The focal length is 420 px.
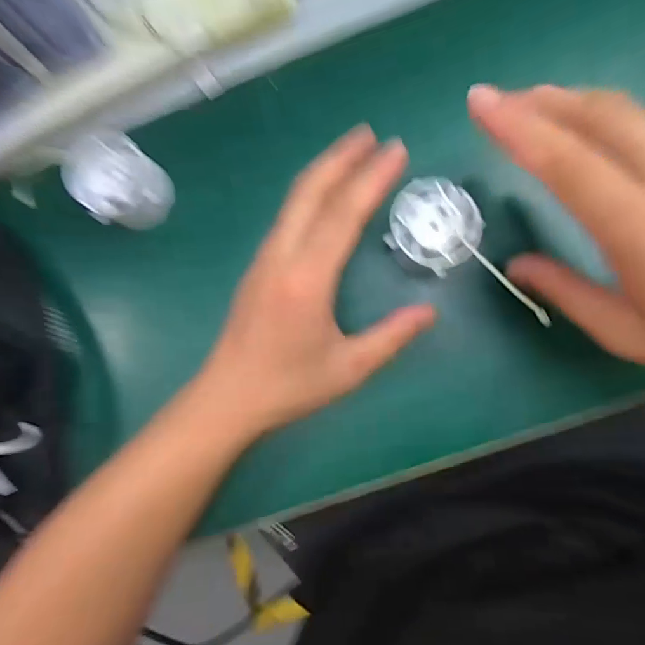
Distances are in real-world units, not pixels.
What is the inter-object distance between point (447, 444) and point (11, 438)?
0.289 metres

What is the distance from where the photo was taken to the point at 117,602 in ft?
0.774

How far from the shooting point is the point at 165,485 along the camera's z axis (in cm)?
23.7

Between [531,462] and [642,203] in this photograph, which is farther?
[531,462]

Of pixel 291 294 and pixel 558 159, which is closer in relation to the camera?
pixel 558 159

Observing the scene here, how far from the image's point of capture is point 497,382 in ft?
0.986

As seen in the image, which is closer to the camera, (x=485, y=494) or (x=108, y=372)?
(x=108, y=372)

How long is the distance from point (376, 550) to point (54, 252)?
0.328 meters

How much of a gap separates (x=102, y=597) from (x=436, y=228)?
280 millimetres

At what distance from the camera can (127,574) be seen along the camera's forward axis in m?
0.239

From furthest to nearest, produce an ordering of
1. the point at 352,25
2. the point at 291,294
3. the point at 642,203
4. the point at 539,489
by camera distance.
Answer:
the point at 539,489, the point at 352,25, the point at 291,294, the point at 642,203

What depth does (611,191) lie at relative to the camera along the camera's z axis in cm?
15.7

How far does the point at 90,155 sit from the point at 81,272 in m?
0.085

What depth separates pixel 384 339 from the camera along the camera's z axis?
23.9 centimetres

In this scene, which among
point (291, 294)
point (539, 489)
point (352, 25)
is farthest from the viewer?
point (539, 489)

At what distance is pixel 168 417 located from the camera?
0.248 meters

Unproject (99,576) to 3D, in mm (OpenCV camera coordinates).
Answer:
(-119, 136, 227)

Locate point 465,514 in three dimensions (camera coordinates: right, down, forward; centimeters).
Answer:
(12.3, 16.6, 36.6)

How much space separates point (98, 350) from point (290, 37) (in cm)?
25.7

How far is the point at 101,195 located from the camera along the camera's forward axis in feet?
0.884

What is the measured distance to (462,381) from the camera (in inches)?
11.97

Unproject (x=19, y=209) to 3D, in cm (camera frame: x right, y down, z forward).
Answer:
(-20.9, -7.8, 29.3)

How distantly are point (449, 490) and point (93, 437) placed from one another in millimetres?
307
